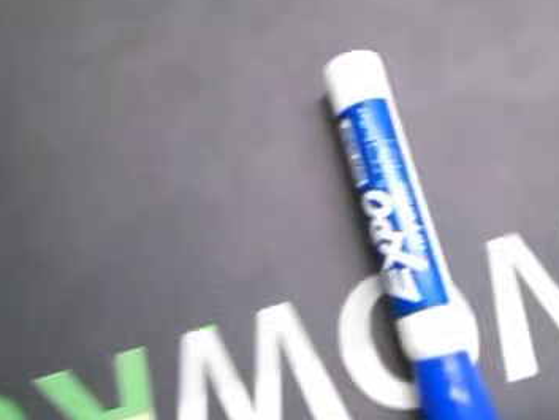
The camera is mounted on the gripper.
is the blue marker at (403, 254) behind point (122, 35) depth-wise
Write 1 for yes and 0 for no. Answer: 0
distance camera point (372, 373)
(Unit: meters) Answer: It's roughly 0.15 m from the lens.
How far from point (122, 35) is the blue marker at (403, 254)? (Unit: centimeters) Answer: approx 12 cm
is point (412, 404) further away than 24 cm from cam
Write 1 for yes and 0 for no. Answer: 0
